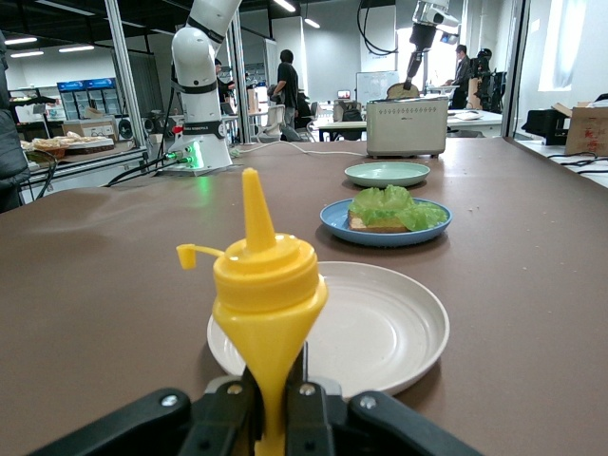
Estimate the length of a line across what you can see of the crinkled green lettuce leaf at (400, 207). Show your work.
True size ≈ 14.1 cm
Edges: (353, 201), (445, 214)
Size in pixels = √((445 − 353)² + (214 − 201)²) = 93 px
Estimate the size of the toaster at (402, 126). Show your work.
True size ≈ 24.4 cm
Edges: (367, 127), (447, 125)
Size in pixels = √((447 − 367)² + (127 − 125)²) = 80 px
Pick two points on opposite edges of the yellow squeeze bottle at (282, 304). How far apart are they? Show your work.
True size ≈ 3.8 cm
Edges: (223, 328), (326, 287)
Size in pixels = √((326 − 223)² + (328 − 287)²) = 111 px
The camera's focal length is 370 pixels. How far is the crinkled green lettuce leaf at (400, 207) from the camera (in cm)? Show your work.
Distance from the camera = focal length × true size ÷ size in pixels = 370 × 14.1 ÷ 93 = 56.1 cm
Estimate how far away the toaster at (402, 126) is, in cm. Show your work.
Distance from the camera = focal length × true size ÷ size in pixels = 370 × 24.4 ÷ 80 = 112.8 cm
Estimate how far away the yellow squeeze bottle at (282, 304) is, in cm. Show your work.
Distance from the camera = focal length × true size ÷ size in pixels = 370 × 3.8 ÷ 111 = 12.7 cm
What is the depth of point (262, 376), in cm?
12.3
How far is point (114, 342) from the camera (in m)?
0.33
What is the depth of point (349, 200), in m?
0.64
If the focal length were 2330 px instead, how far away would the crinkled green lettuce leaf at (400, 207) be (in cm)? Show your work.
Distance from the camera = focal length × true size ÷ size in pixels = 2330 × 14.1 ÷ 93 = 353.3 cm
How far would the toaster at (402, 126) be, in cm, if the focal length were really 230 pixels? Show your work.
Distance from the camera = focal length × true size ÷ size in pixels = 230 × 24.4 ÷ 80 = 70.2 cm
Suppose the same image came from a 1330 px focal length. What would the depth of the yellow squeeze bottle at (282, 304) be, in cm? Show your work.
Distance from the camera = focal length × true size ÷ size in pixels = 1330 × 3.8 ÷ 111 = 45.5 cm
